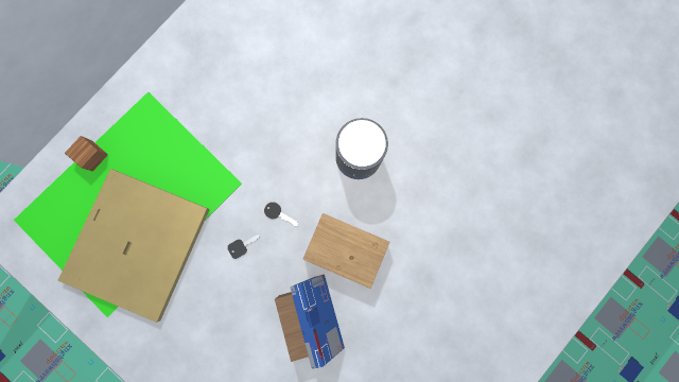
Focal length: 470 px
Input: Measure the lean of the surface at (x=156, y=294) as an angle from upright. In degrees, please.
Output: 90 degrees
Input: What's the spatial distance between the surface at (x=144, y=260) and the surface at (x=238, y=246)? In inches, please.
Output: 5.6 inches
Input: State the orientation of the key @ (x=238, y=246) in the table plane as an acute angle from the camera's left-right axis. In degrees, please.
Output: 31 degrees
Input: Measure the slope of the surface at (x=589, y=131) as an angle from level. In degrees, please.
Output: 0 degrees
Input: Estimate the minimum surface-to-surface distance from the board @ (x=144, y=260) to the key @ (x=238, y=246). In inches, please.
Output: 2.0 inches
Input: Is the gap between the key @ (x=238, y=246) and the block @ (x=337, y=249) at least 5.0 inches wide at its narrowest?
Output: No
